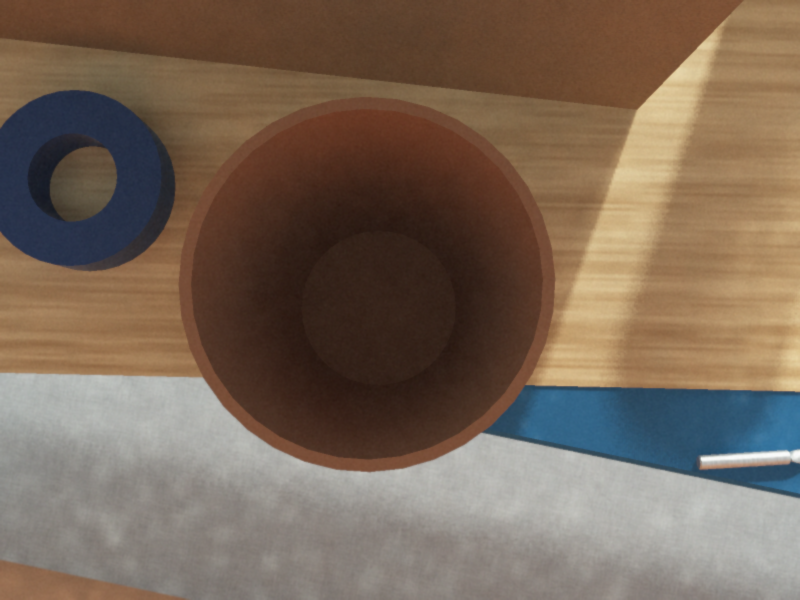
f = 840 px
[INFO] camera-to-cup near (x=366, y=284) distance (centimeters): 31.2
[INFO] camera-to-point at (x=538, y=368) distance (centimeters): 31.4
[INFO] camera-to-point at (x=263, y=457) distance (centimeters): 101.4
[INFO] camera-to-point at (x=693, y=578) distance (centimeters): 100.5
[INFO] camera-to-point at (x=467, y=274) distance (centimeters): 28.3
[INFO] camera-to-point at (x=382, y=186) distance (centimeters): 26.1
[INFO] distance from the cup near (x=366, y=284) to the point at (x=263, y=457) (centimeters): 74.5
